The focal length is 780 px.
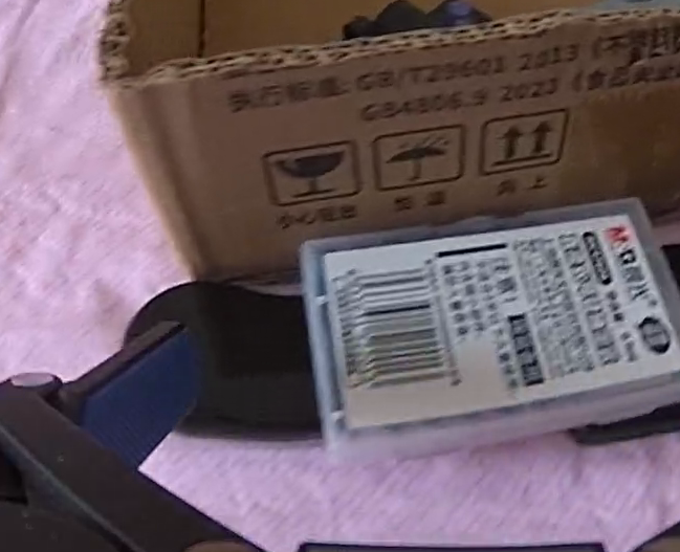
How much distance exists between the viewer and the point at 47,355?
0.20 m

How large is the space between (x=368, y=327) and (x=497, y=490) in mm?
49

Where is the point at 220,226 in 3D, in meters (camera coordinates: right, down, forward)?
(-0.029, -0.011, 0.185)

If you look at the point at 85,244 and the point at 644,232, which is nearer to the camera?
the point at 644,232

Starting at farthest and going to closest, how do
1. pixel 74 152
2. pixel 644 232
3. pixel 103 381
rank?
pixel 74 152 > pixel 644 232 > pixel 103 381

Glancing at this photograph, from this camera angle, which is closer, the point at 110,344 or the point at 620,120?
the point at 620,120

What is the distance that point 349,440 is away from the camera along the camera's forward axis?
164 millimetres

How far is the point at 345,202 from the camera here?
0.604 feet

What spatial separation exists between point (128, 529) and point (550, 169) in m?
0.14

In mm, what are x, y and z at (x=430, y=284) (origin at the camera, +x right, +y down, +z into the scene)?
(21, 2, 182)

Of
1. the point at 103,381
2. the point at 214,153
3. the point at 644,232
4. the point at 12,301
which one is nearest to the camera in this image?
the point at 103,381

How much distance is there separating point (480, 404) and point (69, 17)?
0.22 m

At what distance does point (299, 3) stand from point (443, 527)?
0.17m

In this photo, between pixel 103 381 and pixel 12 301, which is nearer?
pixel 103 381

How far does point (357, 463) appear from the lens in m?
0.18

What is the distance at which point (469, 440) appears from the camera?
0.17 m

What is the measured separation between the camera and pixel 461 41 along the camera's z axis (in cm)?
14.6

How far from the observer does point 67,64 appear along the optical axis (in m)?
0.27

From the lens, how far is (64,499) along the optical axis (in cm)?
7.9

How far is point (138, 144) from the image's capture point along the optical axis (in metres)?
0.16

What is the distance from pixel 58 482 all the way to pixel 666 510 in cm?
14.3

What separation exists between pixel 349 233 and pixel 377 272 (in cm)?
1.7

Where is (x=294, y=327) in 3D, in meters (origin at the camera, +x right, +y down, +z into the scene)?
(-0.011, 0.013, 0.191)
